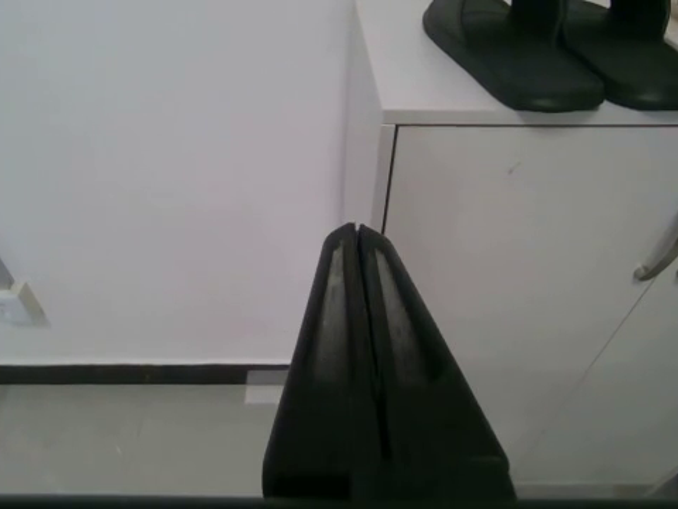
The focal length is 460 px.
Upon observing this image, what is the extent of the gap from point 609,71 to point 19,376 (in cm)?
102.8

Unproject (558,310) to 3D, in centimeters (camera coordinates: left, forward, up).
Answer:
(-18.9, 40.7, -4.8)

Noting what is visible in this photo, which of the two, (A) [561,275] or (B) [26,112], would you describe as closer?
(A) [561,275]

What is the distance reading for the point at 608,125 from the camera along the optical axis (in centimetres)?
28.7

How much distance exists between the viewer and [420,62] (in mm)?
312

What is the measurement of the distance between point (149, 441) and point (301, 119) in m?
0.65

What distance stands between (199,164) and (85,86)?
0.15 metres

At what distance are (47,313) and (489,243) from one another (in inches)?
29.06

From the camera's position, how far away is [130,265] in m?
0.69

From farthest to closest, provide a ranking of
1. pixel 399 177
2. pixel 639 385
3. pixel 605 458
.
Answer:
1. pixel 605 458
2. pixel 639 385
3. pixel 399 177

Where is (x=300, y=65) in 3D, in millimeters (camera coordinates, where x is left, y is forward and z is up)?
(44, 516, 209)

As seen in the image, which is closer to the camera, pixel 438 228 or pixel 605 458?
pixel 438 228

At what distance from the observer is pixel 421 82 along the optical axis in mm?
291

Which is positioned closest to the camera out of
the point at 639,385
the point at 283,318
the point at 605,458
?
the point at 639,385

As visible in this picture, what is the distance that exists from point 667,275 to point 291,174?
1.351 feet

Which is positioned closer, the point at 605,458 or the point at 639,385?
the point at 639,385

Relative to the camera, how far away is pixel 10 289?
0.70 metres

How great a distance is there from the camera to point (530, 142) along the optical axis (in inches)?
11.37

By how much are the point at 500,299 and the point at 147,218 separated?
18.93 inches

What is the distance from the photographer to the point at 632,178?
31.7 centimetres

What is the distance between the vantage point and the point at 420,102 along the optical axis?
27.2 cm

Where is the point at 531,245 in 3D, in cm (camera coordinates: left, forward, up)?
(-14.2, 35.0, 0.7)

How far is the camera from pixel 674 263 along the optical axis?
381mm
